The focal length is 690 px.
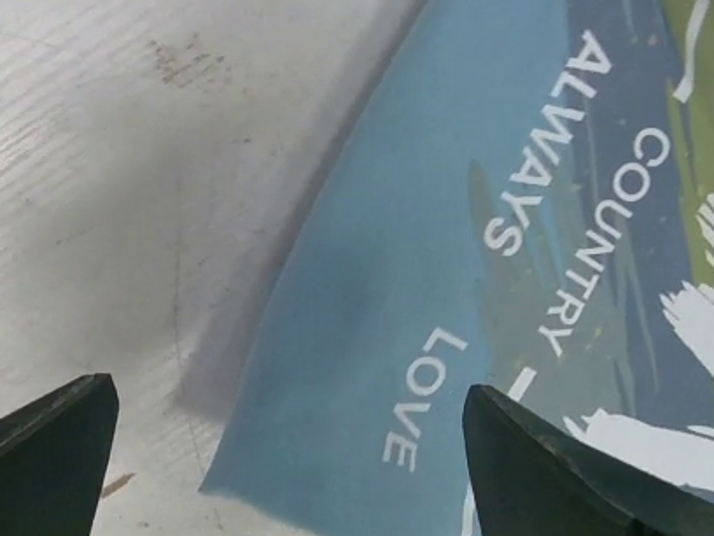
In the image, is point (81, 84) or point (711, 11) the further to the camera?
point (711, 11)

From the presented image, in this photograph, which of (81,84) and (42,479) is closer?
(42,479)

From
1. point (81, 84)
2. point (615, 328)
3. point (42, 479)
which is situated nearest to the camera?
point (42, 479)

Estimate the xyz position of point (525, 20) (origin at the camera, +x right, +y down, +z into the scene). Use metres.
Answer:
(0.047, -0.069, 0.201)

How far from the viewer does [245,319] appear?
0.214m

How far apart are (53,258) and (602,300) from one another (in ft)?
0.549

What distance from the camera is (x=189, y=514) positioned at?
0.719 feet

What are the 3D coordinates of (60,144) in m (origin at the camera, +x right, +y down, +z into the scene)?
(-0.083, -0.034, 0.189)

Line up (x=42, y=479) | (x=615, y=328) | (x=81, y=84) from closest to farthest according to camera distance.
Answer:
(x=42, y=479) < (x=81, y=84) < (x=615, y=328)

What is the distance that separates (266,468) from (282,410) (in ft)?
0.053

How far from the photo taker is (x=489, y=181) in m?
0.202

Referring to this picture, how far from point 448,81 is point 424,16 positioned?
0.020 meters

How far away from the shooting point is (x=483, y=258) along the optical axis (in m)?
0.204

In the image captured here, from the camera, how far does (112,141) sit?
19.3cm

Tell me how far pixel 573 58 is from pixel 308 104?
7.8cm

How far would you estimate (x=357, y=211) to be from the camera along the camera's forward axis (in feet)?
0.629

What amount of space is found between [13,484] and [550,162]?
16.8cm

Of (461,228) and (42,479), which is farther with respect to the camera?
(461,228)

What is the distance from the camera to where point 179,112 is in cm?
19.8

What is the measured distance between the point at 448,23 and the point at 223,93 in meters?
0.066

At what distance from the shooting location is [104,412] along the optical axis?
0.139 metres

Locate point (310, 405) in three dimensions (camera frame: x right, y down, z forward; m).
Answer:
(-0.013, 0.038, 0.188)

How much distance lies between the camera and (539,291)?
0.695 feet
